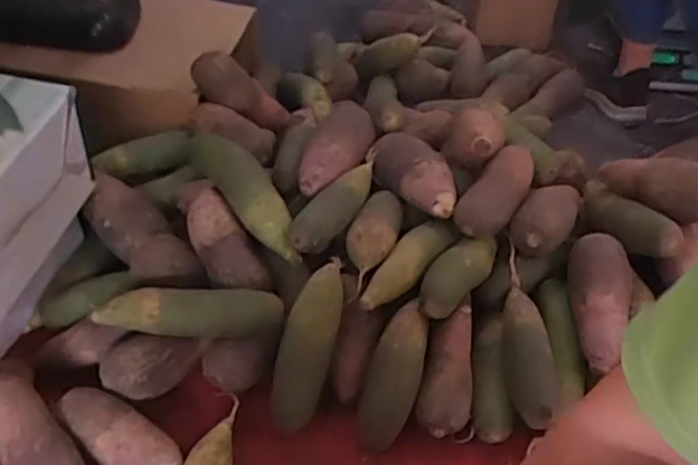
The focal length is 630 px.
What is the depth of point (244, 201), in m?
0.768
